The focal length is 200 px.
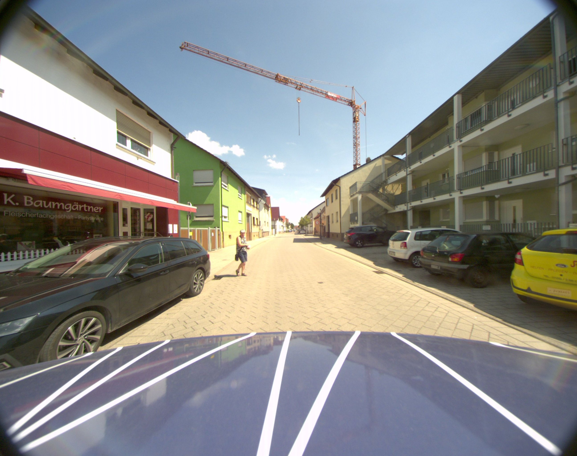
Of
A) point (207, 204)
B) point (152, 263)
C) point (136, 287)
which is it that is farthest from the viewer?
point (207, 204)

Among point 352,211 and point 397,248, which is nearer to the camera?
point 397,248

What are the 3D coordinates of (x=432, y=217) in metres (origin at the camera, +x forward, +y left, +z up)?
(17.83, -12.58, 1.15)

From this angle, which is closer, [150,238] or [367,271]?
[367,271]

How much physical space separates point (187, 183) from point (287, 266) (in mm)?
12801

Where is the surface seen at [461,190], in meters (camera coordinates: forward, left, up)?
(11.91, -10.10, 2.37)

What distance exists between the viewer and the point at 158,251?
3.99 metres

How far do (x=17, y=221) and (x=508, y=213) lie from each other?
2004 centimetres

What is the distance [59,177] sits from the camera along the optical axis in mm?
5180

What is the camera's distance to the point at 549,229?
9.66 metres

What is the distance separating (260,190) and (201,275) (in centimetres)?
3933

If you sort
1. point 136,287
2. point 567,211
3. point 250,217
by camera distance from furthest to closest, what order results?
point 250,217
point 567,211
point 136,287

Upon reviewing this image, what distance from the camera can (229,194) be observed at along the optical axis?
19275 millimetres

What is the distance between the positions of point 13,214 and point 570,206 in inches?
754

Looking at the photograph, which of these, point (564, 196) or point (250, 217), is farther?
point (250, 217)

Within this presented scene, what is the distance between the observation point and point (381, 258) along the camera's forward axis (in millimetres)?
11158

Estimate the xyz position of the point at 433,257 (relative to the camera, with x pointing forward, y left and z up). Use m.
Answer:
(5.77, -4.11, -0.78)

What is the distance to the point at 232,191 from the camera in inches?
798

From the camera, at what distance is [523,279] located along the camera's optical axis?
11.9 ft

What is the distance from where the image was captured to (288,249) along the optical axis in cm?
1599

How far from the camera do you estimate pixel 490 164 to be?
481 inches

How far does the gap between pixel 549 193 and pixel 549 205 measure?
0.57 m

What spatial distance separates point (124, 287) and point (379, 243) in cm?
1505
